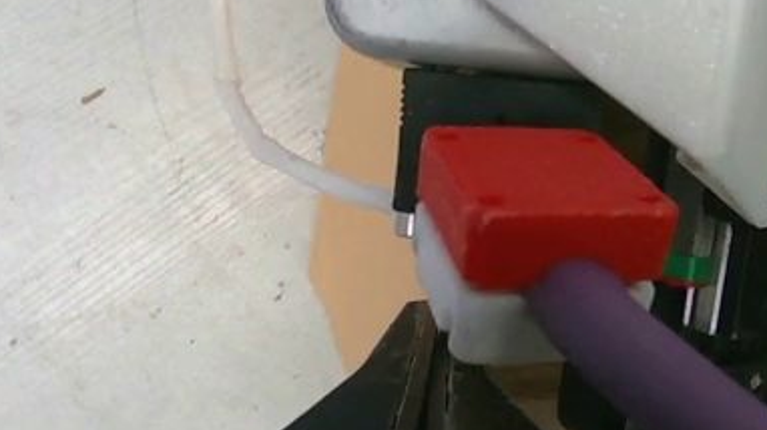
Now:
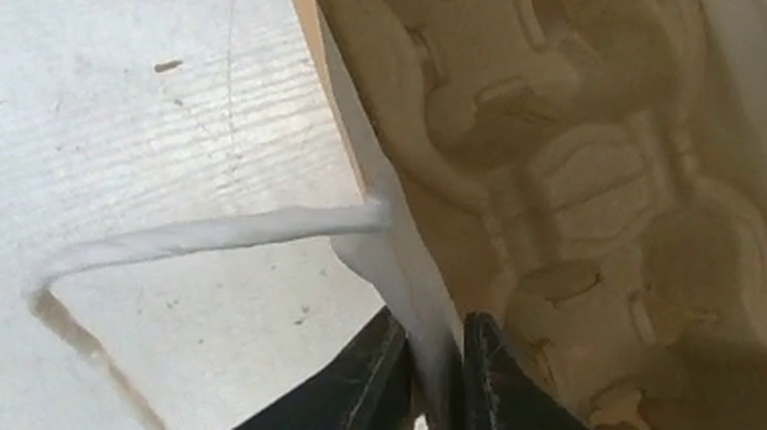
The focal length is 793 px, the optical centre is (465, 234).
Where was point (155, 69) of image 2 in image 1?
[82, 102]
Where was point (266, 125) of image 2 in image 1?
[198, 125]
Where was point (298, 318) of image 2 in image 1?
[276, 294]
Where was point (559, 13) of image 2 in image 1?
out of view
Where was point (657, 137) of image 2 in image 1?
out of view
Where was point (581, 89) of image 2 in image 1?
out of view
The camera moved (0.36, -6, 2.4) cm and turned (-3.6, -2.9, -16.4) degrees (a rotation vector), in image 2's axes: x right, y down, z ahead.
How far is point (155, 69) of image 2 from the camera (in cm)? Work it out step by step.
Same point in image 1: (82, 102)
Lens distortion: small
With the camera's turn undone = (82, 102) rotated by (3.6, 2.9, 16.4) degrees = (183, -43)
Disparity in y = -43 − 69 = -112 px
Pixels from centre = -43 − 234 = -277 px
Depth = (focal length × move down − pixels from centre × move ahead) / disparity = (793 × (-6) − (-277) × 2.4) / (-112) = (-4758 − (-664.8)) / (-112) = -4093.2 / (-112) = 36.5 cm
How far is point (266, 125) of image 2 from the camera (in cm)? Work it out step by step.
Same point in image 1: (198, 125)
Lens distortion: small
With the camera's turn undone = (198, 125) rotated by (3.6, 2.9, 16.4) degrees = (287, 11)
Disparity in y = 11 − 125 = -114 px
Pixels from centre = 11 − 234 = -223 px
Depth = (focal length × move down − pixels from centre × move ahead) / disparity = (793 × (-6) − (-223) × 2.4) / (-114) = (-4758 − (-535.2)) / (-114) = -4222.8 / (-114) = 37.0 cm
